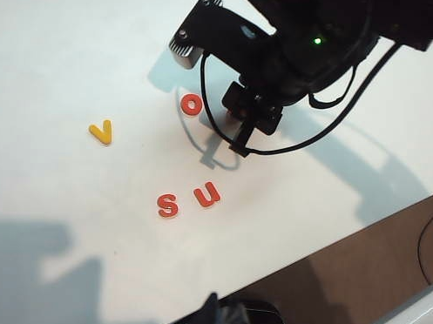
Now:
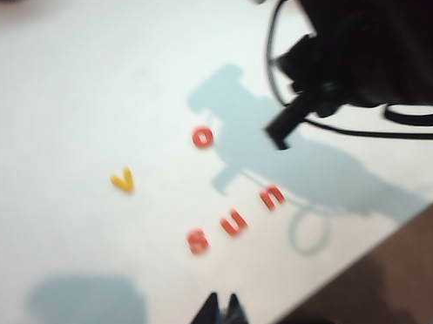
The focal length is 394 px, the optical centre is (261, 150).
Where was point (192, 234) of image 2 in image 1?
[163, 198]
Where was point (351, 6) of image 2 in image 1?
moved
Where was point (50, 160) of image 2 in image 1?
[30, 96]
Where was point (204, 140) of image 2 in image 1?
[192, 108]
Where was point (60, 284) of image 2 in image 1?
[20, 224]
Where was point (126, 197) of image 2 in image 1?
[103, 149]
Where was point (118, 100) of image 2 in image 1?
[111, 49]
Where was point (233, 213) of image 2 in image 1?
[209, 186]
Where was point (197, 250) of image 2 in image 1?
[166, 214]
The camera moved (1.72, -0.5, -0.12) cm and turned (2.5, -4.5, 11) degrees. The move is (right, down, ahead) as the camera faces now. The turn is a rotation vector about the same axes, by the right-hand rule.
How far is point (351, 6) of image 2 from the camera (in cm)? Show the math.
Same point in image 1: it moved, so can't triangulate
Estimated depth ≈ 24.2 cm
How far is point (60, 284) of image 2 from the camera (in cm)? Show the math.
Same point in image 1: (20, 224)
Lens distortion: small
With the camera's turn undone = (20, 224) rotated by (-2.5, 4.5, -11) degrees = (77, 279)
Shift in x = 77 − 60 = 17 px
Pixels from centre = 77 − 261 = -184 px
Depth = (focal length × move right − pixels from centre × move ahead) / shift = (394 × 1.72 − (-184) × (-0.12)) / 17 = (677.68 − 22.08) / 17 = 655.6 / 17 = 38.6 cm
